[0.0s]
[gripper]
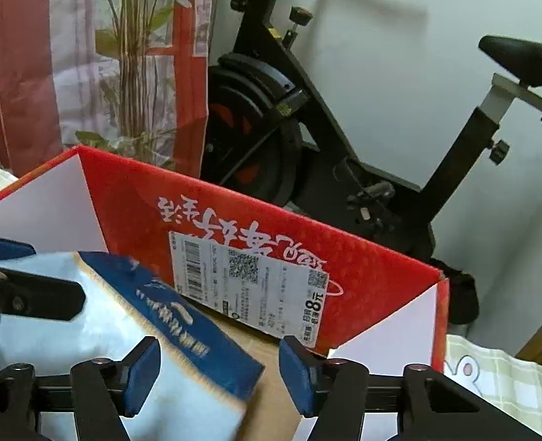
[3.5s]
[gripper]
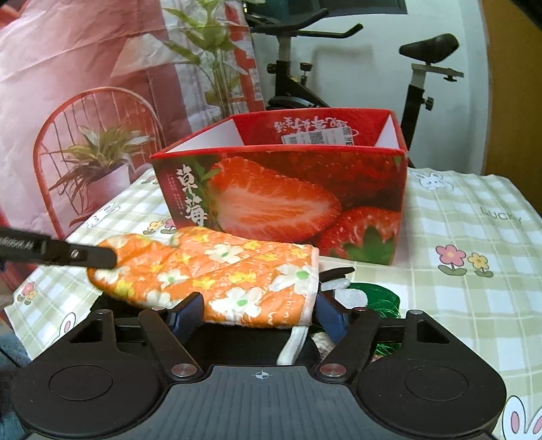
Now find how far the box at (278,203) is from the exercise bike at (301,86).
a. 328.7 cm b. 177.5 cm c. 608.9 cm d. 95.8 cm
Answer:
d. 95.8 cm
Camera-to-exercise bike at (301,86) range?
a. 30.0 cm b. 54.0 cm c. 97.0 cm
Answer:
c. 97.0 cm
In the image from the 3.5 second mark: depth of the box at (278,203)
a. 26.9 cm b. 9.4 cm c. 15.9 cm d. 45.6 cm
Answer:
a. 26.9 cm
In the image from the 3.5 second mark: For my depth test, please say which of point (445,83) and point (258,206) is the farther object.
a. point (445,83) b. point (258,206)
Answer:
a. point (445,83)
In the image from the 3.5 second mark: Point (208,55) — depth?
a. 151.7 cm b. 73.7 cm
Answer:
b. 73.7 cm
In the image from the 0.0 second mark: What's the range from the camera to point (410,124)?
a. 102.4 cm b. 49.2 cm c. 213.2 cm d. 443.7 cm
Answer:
a. 102.4 cm
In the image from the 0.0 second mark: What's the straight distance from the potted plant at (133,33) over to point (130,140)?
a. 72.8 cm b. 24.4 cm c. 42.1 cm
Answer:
b. 24.4 cm
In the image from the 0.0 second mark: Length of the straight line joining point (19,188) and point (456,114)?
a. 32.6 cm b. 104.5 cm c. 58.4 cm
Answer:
b. 104.5 cm
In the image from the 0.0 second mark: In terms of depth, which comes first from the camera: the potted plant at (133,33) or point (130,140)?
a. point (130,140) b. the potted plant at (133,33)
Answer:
b. the potted plant at (133,33)
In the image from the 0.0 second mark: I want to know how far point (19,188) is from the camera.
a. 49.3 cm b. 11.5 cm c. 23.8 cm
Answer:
c. 23.8 cm
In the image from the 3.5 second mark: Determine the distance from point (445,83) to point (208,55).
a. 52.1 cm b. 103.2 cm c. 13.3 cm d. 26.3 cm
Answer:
b. 103.2 cm
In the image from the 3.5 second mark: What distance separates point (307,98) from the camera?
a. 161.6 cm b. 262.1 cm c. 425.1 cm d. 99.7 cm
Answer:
d. 99.7 cm
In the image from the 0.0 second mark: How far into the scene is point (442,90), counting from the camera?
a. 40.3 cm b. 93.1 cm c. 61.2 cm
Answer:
b. 93.1 cm
